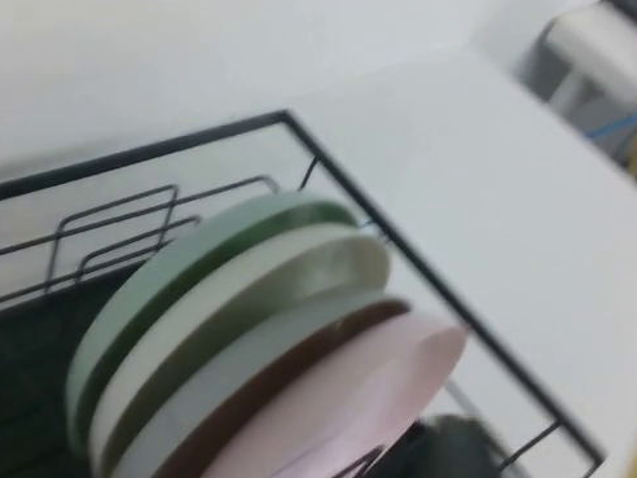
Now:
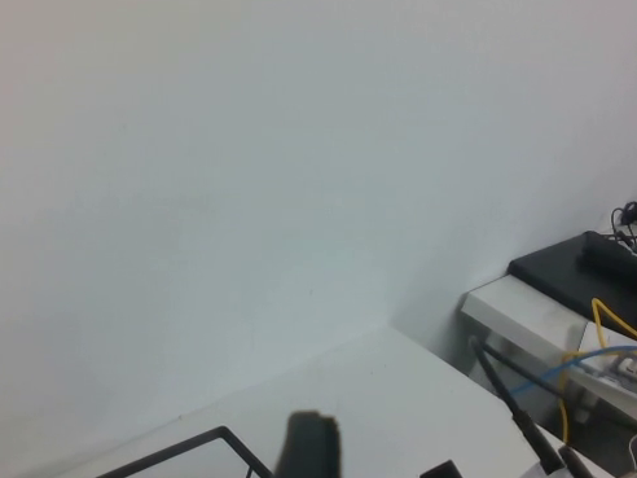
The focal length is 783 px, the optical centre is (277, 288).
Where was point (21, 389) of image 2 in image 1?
[62, 26]
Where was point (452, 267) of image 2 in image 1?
out of view
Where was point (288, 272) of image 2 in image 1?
out of view
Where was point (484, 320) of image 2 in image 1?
[571, 49]
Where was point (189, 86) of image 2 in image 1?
out of view
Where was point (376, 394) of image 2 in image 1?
[446, 111]
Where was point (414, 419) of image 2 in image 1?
[486, 142]
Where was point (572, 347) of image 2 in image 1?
out of view
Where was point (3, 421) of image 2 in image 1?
[40, 65]
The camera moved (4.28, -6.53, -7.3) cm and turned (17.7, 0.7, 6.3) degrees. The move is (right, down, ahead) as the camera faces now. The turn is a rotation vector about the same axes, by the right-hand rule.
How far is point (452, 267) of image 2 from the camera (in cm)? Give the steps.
Same point in image 1: out of view, so can't triangulate
Depth: about 103.6 cm
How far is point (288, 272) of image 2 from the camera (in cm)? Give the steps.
Same point in image 1: out of view, so can't triangulate
Depth: about 76.0 cm
